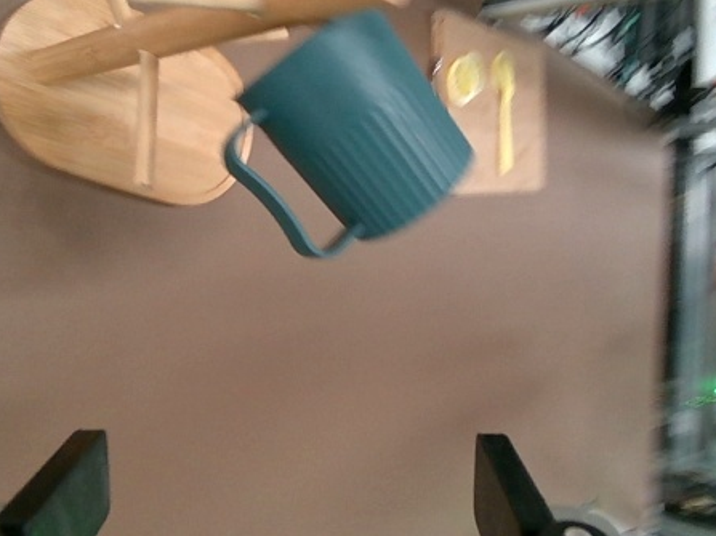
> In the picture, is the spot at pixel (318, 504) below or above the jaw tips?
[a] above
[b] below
[b] below
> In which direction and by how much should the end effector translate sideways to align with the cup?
0.017m to the right
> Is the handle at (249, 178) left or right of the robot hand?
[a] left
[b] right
[a] left
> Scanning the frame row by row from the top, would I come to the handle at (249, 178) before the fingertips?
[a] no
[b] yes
[b] yes
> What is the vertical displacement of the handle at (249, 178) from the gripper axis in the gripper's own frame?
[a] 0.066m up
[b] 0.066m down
[a] 0.066m up
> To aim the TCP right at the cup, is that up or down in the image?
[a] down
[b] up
[b] up
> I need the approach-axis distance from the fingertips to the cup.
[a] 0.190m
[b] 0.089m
[b] 0.089m
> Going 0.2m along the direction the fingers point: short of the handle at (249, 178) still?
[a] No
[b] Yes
[a] No
